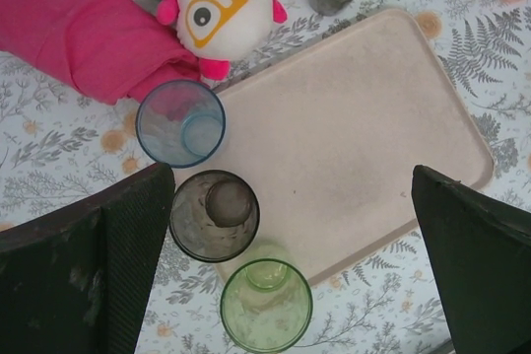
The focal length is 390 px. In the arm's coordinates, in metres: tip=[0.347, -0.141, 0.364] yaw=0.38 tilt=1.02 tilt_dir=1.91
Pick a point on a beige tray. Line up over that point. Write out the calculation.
Beige tray: at (332, 127)
Going straight down, the gripper lands at: (279, 178)
Offset right in the image: about 0.069 m
Offset up in the image: about 0.065 m
Image right, in the arm's axes = (cos(yaw), sin(yaw)) = (cos(0.38), sin(0.38)) = (0.929, 0.371)
Image up, in the arm's axes = (-sin(yaw), cos(yaw)) = (-0.371, 0.929)
Move = offset right * image right + offset up * image up = 0.069 * (0.929, 0.371) + 0.065 * (-0.371, 0.929) = (0.040, 0.086) m
New position = tip + move = (0.347, -0.141) + (0.040, 0.086) = (0.387, -0.055) m
Distance to move = sqrt(0.040^2 + 0.086^2) = 0.095 m
Lined up before moving (within 0.02 m)? 0.095 >= 0.02, so no
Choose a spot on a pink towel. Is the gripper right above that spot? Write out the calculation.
Pink towel: at (45, 11)
Going straight down, the gripper lands at: (279, 178)
Offset right in the image: about -0.265 m
Offset up in the image: about 0.186 m
Image right, in the arm's axes = (cos(yaw), sin(yaw)) = (cos(0.38), sin(0.38)) = (0.929, 0.371)
Image up, in the arm's axes = (-sin(yaw), cos(yaw)) = (-0.371, 0.929)
Move = offset right * image right + offset up * image up = -0.265 * (0.929, 0.371) + 0.186 * (-0.371, 0.929) = (-0.315, 0.074) m
New position = tip + move = (0.347, -0.141) + (-0.315, 0.074) = (0.032, -0.067) m
Distance to move = sqrt((-0.315)^2 + 0.074^2) = 0.324 m
Lined up (within 0.02 m)? 0.324 >= 0.02, so no
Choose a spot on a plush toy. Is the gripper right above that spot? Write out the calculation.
Plush toy: at (225, 11)
Going straight down, the gripper lands at: (279, 178)
Offset right in the image: about -0.062 m
Offset up in the image: about 0.184 m
Image right, in the arm's axes = (cos(yaw), sin(yaw)) = (cos(0.38), sin(0.38)) = (0.929, 0.371)
Image up, in the arm's axes = (-sin(yaw), cos(yaw)) = (-0.371, 0.929)
Move = offset right * image right + offset up * image up = -0.062 * (0.929, 0.371) + 0.184 * (-0.371, 0.929) = (-0.126, 0.148) m
New position = tip + move = (0.347, -0.141) + (-0.126, 0.148) = (0.221, 0.007) m
Distance to move = sqrt((-0.126)^2 + 0.148^2) = 0.194 m
Lined up (within 0.02 m)? 0.194 >= 0.02, so no
